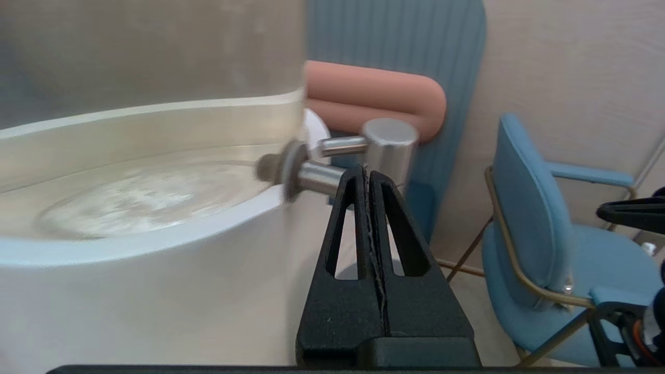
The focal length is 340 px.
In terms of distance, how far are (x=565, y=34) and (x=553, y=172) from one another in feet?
1.255

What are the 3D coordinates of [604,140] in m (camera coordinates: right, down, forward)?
(0.811, -0.156, 1.022)

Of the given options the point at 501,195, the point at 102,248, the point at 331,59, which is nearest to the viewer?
the point at 102,248

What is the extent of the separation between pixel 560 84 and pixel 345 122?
0.641 m

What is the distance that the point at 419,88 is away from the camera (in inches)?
41.08

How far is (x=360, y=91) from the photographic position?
1089 mm

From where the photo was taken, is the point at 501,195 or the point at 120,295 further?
the point at 501,195

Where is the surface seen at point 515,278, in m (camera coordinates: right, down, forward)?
(0.409, 0.195, 0.769)

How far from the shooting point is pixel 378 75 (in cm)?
106.5

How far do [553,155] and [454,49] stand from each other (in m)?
0.470

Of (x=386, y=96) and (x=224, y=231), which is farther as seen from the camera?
(x=386, y=96)

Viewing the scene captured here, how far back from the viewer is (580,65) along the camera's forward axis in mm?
937

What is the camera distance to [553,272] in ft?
2.075

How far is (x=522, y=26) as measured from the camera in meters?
0.921

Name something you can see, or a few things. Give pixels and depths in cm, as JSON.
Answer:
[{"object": "tap", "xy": [384, 148], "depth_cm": 15.7}, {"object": "blue chair", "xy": [524, 208], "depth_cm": 69.5}]

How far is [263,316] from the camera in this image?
0.668ft

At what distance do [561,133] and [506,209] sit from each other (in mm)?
422

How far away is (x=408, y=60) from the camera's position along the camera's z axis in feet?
3.390
